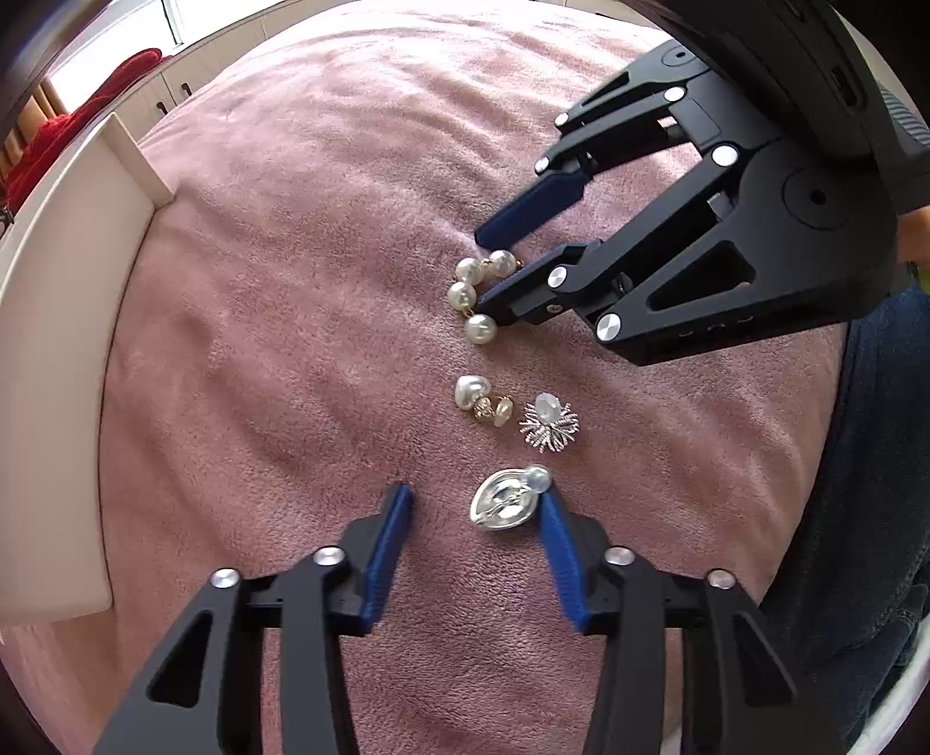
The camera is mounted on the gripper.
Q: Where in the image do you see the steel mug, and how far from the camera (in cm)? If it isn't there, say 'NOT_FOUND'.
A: NOT_FOUND
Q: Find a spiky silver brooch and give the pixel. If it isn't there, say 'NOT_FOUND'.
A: x=550, y=427
